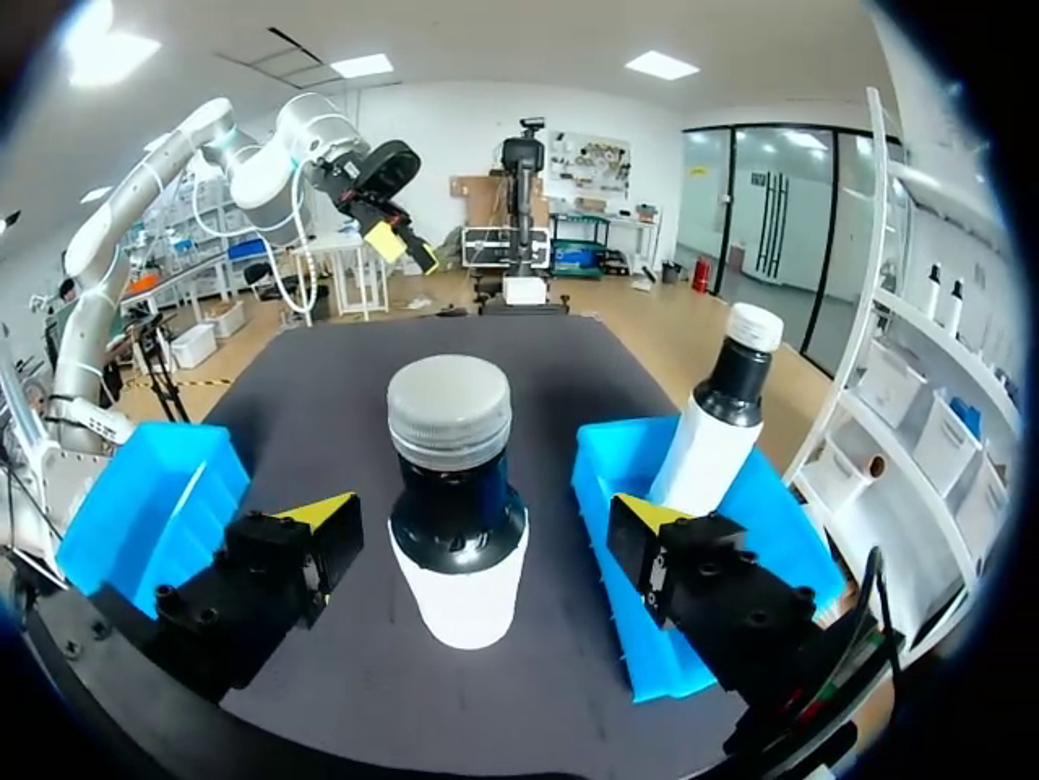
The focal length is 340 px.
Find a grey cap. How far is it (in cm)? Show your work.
Pixel: (448, 402)
Edge pixels: (388, 412), (510, 412)
Span in pixels = 510 - 388 = 122 px
Physical span ≈ 3.7 cm
Distance = focal length × physical span / span in pixels = 340 × 3.7 / 122 = 10.3 cm
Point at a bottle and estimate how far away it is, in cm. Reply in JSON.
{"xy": [719, 426], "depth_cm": 19.3}
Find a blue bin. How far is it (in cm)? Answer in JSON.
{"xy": [622, 454], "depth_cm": 30.0}
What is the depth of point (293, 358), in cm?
51.9
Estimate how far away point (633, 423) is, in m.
0.289
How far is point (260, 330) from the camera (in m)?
2.431
